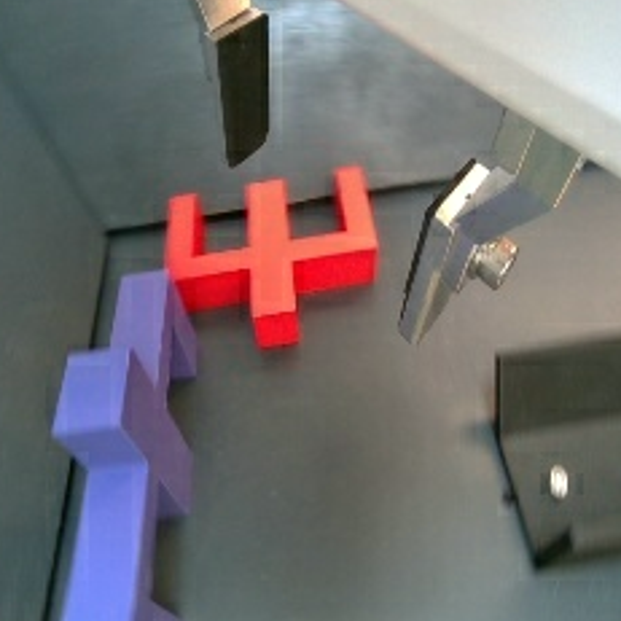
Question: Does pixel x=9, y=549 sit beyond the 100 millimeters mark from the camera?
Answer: Yes

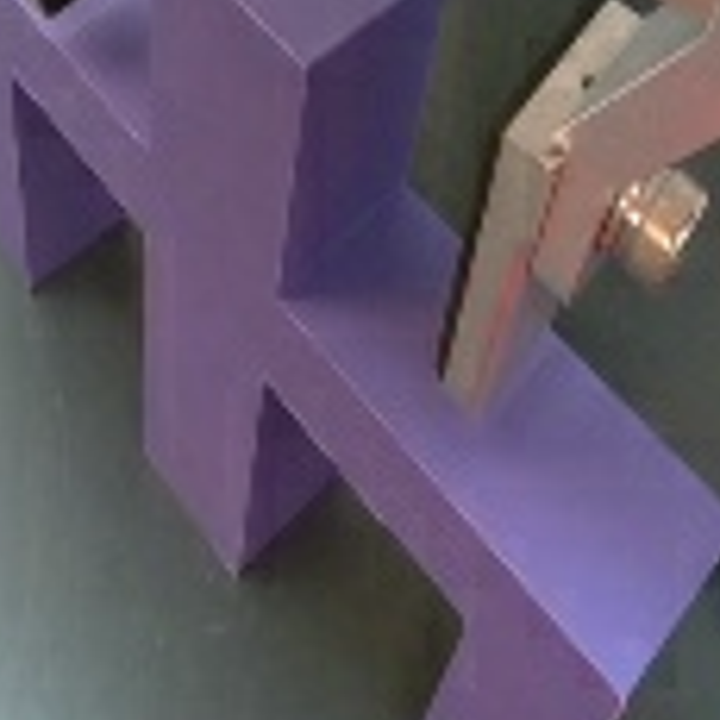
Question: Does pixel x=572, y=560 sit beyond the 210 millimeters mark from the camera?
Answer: No

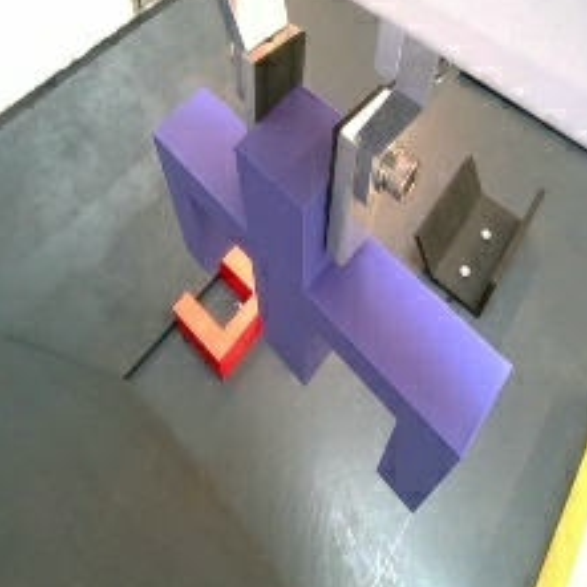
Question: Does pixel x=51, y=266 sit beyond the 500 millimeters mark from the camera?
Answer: No

